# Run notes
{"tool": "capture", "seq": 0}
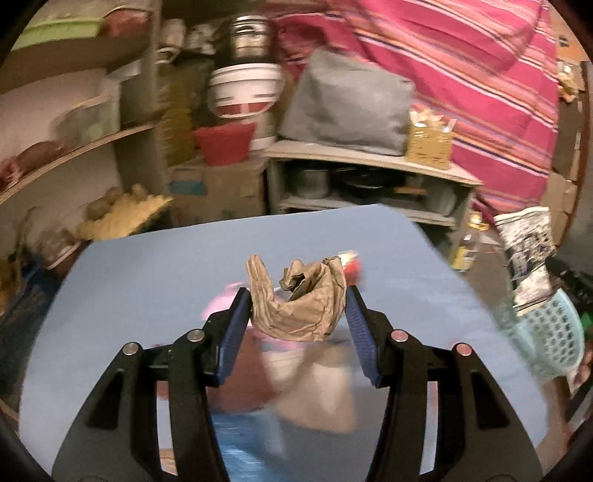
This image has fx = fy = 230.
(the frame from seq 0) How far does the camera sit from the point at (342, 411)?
~15.8 cm
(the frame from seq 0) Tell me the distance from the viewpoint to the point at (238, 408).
~15.9 cm
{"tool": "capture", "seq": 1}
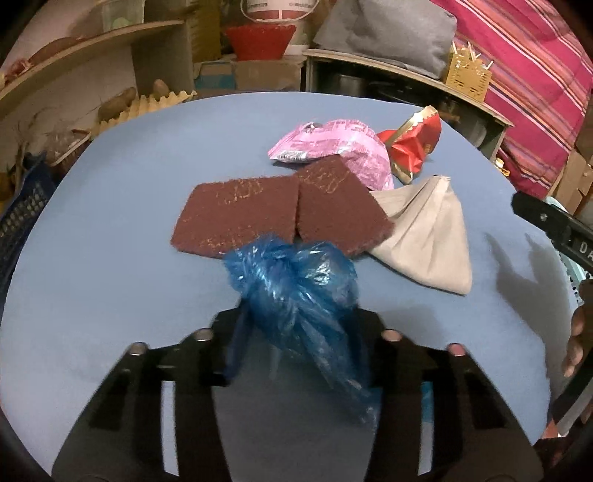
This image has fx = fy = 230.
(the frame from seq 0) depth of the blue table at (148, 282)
~29.6 cm
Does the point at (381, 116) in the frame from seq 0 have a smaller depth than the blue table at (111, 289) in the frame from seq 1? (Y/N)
N
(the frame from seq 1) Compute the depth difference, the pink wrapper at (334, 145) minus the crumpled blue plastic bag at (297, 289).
~8.8 cm
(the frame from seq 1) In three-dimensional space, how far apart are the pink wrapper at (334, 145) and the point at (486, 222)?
~18.1 cm
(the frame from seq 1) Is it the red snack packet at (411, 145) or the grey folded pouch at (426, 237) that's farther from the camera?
the red snack packet
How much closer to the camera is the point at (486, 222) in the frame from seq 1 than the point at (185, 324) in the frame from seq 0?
6.2 cm
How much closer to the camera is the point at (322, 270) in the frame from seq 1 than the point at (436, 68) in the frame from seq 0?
58.9 cm
